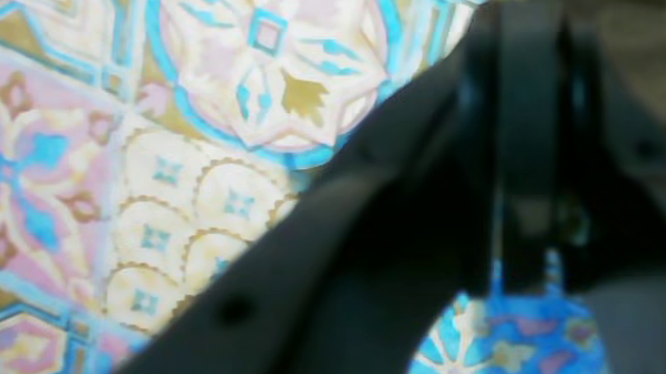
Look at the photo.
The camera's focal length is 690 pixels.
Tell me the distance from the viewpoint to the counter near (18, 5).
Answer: About 26.4 centimeters
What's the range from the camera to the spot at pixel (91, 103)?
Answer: About 26.8 centimeters
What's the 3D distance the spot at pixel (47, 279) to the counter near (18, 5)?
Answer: About 10.6 centimeters
